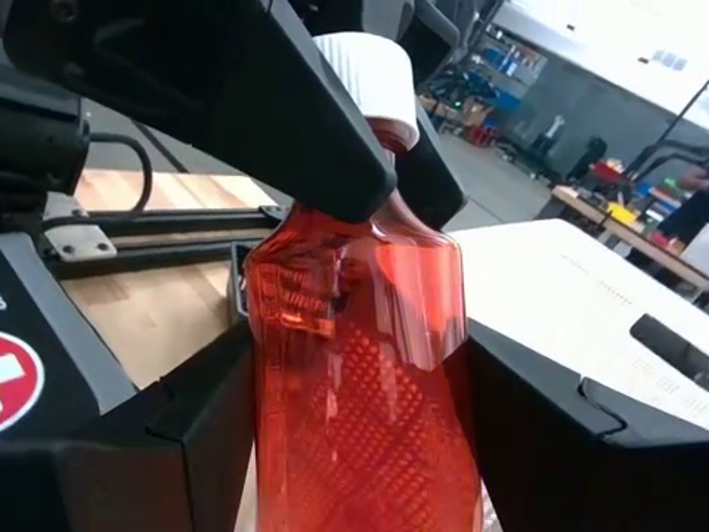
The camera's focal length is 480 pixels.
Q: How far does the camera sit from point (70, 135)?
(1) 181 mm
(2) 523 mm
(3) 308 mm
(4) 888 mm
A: (3) 308 mm
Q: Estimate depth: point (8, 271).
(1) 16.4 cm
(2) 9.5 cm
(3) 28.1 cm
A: (3) 28.1 cm
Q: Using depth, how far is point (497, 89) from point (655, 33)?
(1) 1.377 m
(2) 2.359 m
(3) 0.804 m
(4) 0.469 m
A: (1) 1.377 m
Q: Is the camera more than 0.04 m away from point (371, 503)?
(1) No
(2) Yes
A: (2) Yes
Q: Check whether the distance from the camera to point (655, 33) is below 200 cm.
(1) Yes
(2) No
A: (2) No
